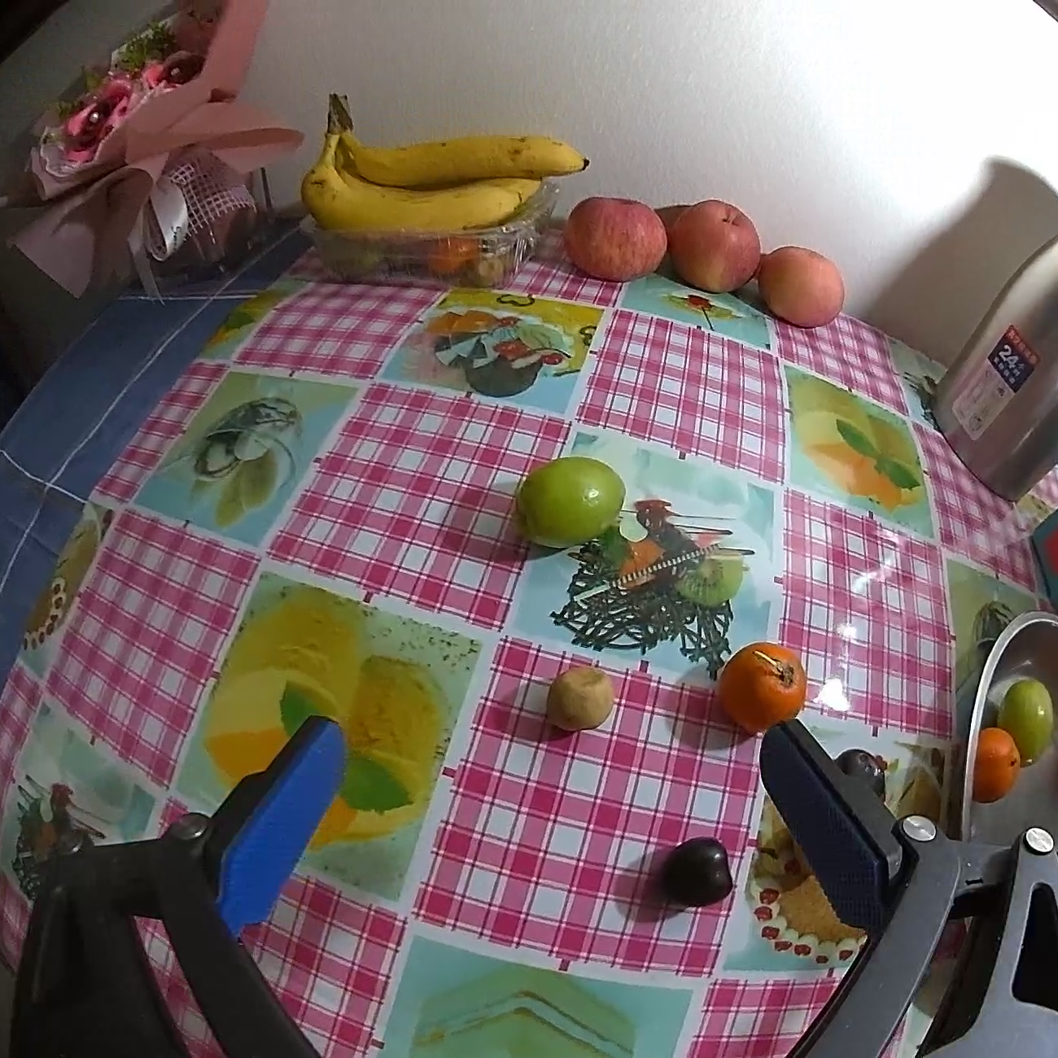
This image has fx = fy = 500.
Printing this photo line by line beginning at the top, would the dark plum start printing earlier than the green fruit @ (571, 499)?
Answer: No.
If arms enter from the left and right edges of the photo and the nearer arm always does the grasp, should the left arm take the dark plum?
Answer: No.
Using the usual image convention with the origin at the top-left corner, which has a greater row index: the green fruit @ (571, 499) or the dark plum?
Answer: The dark plum.
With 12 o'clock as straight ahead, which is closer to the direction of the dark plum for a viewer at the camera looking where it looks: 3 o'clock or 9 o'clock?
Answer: 3 o'clock.
